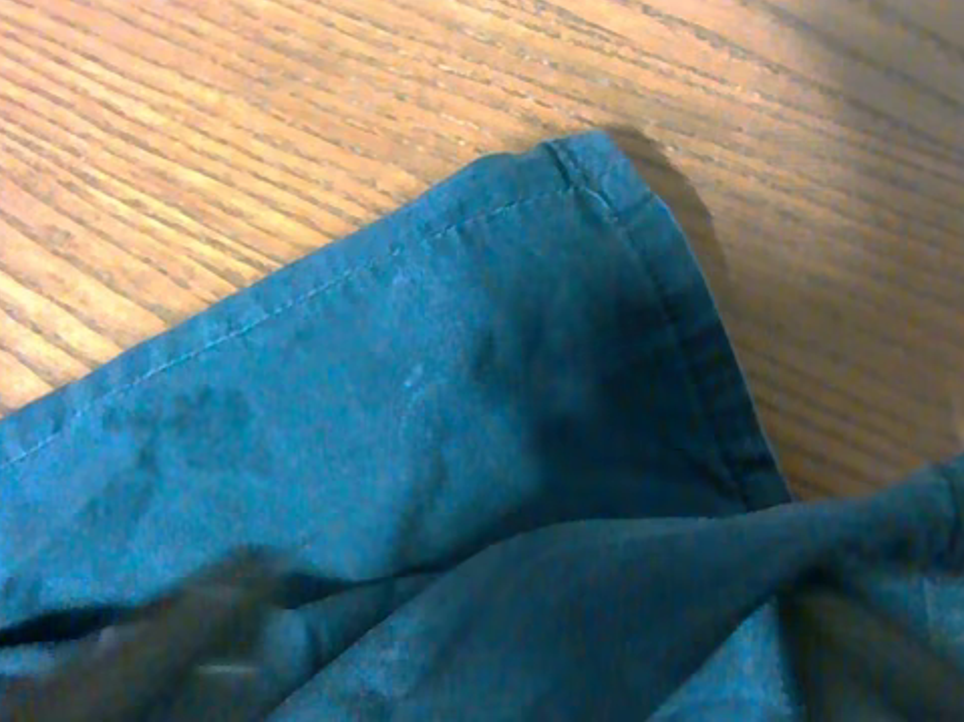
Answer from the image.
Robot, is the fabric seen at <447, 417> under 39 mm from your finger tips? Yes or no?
no
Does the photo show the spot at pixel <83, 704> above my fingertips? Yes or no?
no
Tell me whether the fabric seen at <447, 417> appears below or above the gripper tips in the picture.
above
